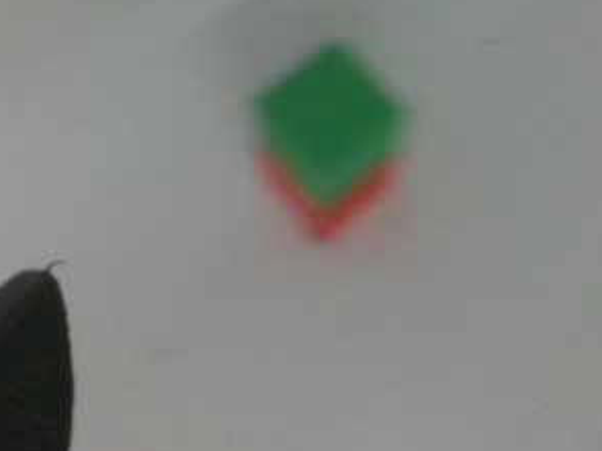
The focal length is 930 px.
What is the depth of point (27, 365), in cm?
10.5
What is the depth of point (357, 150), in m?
0.400
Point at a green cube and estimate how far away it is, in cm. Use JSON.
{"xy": [330, 115], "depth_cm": 40.6}
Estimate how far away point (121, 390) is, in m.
0.465
